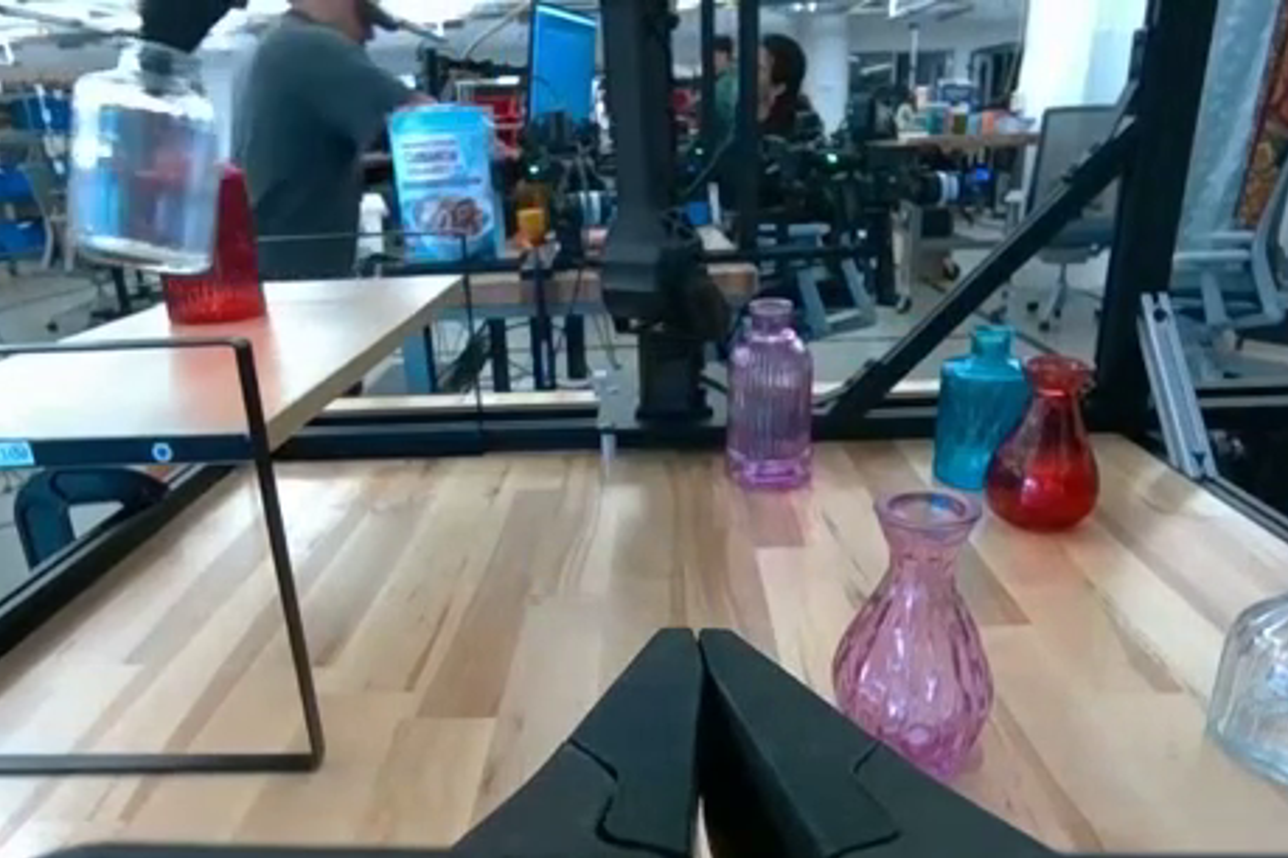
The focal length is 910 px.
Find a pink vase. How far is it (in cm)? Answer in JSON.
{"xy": [913, 674], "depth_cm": 34.0}
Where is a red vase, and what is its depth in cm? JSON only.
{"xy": [1045, 464], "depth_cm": 56.3}
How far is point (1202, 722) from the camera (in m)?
0.385
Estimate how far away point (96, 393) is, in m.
0.388
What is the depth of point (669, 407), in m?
0.749
